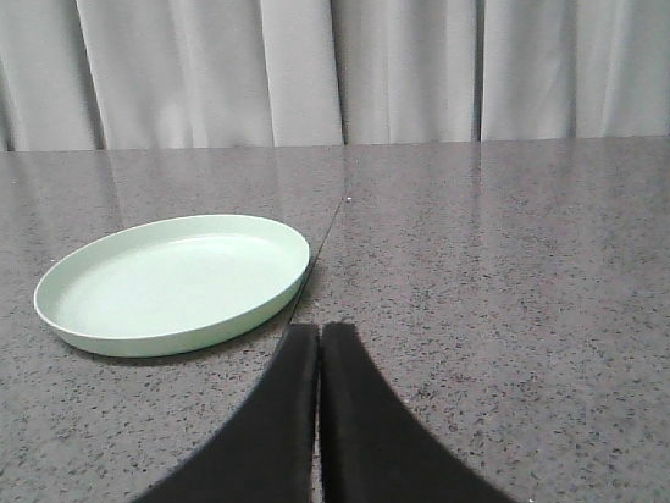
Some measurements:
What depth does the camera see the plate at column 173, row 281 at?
Maybe 43cm.

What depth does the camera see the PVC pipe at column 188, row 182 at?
I don't see a PVC pipe.

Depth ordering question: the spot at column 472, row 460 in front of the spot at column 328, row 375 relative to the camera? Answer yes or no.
No

